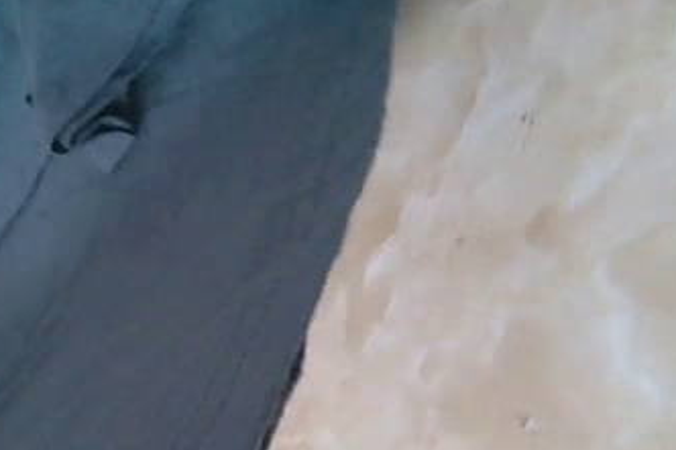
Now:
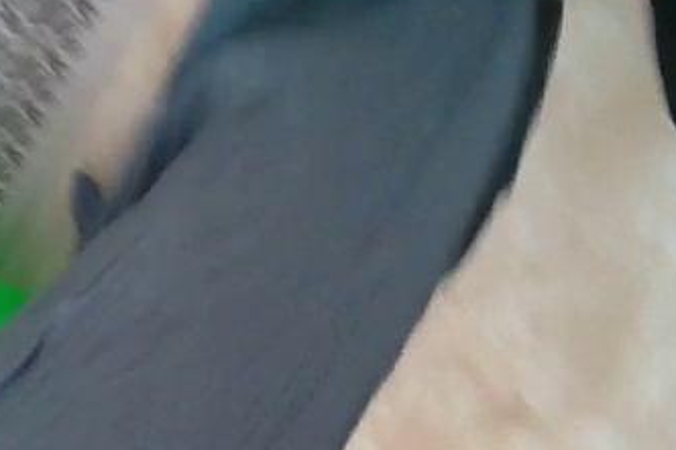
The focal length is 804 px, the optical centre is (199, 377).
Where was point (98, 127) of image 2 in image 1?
out of view
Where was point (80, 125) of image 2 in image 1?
out of view
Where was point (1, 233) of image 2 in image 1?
out of view
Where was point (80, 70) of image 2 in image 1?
out of view
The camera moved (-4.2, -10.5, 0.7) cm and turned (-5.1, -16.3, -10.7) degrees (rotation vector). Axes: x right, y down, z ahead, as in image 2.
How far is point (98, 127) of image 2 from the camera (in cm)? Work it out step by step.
Match in image 1: out of view, so can't triangulate
Estimated depth ≈ 63.6 cm
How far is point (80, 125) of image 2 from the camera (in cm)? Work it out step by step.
Match in image 1: out of view, so can't triangulate
Estimated depth ≈ 66.1 cm
